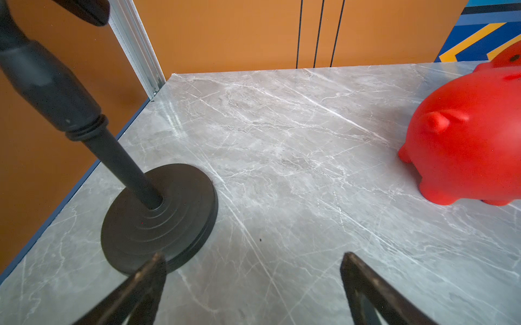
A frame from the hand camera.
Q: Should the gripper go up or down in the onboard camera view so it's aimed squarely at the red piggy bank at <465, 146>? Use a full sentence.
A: In the gripper's camera frame, the direction toward the red piggy bank at <465, 146> is up.
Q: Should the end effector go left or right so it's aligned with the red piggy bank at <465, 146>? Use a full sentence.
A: Measured against the claw, the red piggy bank at <465, 146> lies right.
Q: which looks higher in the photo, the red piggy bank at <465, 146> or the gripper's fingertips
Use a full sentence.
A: The red piggy bank at <465, 146> is higher in the photo.
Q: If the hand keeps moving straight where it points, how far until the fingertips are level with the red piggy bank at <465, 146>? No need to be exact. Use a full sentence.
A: Counting only the direction the gripper points, the red piggy bank at <465, 146> is ahead of the jaw tips by 64 mm.
